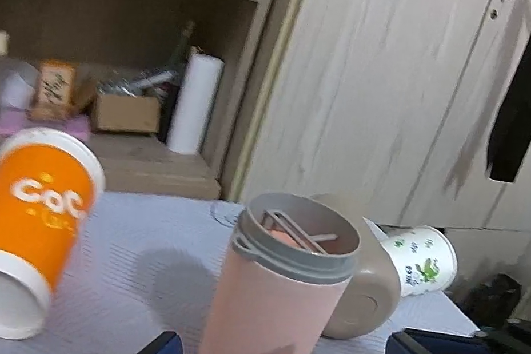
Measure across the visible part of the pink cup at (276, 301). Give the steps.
Physical size: about 5.7 cm
Edges: (220, 278), (326, 323)
Apparent size = sqrt((326 - 220)^2 + (323 - 278)^2) = 115 px
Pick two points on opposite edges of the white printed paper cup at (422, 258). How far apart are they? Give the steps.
Physical size: about 6.3 cm
Edges: (410, 229), (435, 290)
Apparent size = sqrt((435 - 410)^2 + (290 - 229)^2) = 66 px
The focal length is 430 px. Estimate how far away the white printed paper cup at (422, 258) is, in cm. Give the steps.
Distance from the camera = focal length * physical size / apparent size = 430 * 6.3 / 66 = 41.0 cm
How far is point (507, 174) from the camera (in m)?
0.80
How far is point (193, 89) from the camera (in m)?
0.70
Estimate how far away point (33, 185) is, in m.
0.23
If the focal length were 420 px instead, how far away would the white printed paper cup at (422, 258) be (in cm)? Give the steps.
Distance from the camera = focal length * physical size / apparent size = 420 * 6.3 / 66 = 40.1 cm
